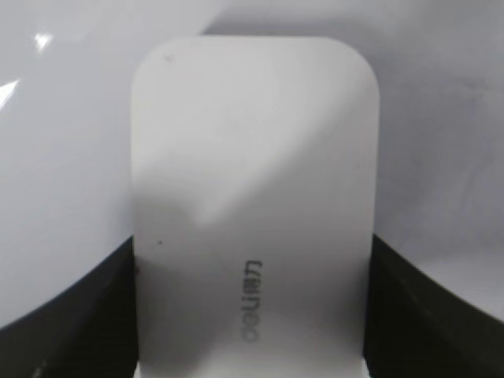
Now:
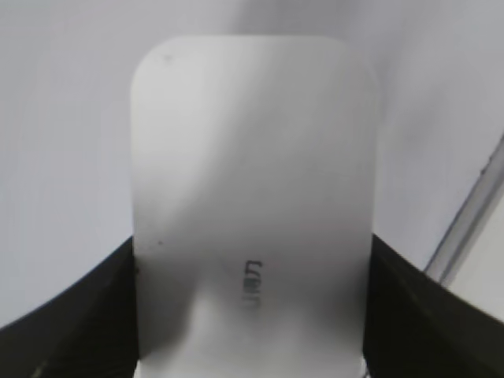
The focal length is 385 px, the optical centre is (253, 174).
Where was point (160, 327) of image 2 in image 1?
moved
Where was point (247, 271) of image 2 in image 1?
moved
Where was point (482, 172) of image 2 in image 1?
out of view
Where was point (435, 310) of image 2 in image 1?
on the gripper
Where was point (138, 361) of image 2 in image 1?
moved
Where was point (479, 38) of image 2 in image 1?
out of view
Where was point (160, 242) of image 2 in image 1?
moved
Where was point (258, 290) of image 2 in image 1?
moved
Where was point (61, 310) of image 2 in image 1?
on the gripper
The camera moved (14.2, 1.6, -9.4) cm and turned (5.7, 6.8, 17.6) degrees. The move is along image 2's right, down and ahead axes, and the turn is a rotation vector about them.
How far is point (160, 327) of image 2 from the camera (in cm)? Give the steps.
In image 1: it moved, so can't triangulate
Depth ≈ 9.9 cm
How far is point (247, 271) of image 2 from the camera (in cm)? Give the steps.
In image 1: it moved, so can't triangulate
Depth ≈ 9.8 cm
